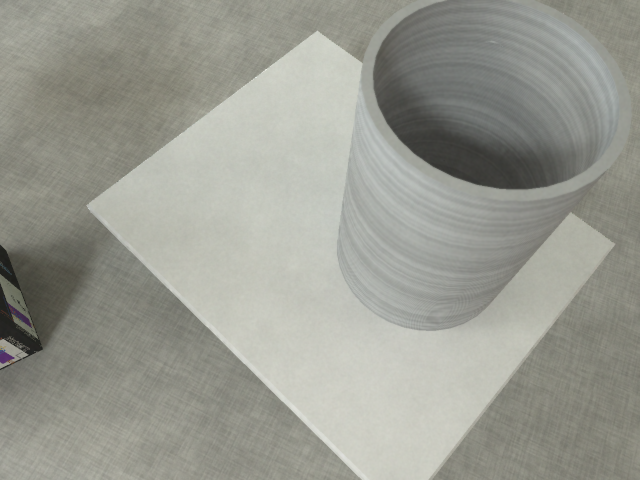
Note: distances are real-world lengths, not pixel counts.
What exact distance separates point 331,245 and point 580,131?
0.339ft

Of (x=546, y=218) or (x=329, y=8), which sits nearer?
(x=546, y=218)

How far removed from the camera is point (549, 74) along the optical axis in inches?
6.70

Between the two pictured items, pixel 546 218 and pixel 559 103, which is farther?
pixel 559 103

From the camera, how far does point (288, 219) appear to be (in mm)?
237

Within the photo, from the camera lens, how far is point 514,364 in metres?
0.21

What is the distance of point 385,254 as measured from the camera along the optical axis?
177mm

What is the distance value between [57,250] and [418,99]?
231 millimetres

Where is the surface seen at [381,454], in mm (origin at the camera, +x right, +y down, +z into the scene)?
(21, 74, 198)

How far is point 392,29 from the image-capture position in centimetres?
15.3

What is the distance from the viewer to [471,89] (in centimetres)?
19.2

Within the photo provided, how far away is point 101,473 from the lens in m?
0.28

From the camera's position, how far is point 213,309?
219mm

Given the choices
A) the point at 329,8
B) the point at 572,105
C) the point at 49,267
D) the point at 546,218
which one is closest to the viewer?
the point at 546,218

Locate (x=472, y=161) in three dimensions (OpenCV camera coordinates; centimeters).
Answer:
(5.9, -3.0, 22.2)

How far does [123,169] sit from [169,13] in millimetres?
134

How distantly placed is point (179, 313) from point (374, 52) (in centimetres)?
20.6
